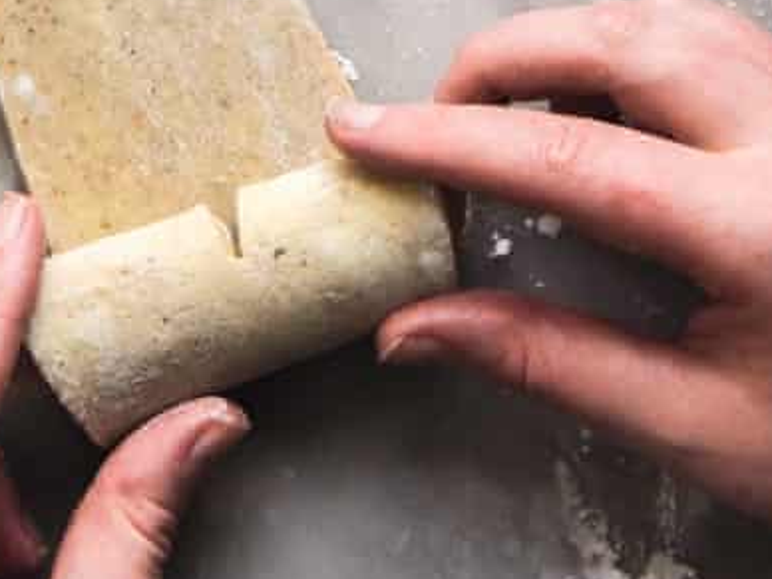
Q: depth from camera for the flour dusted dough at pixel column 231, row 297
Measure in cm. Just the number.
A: 52.0
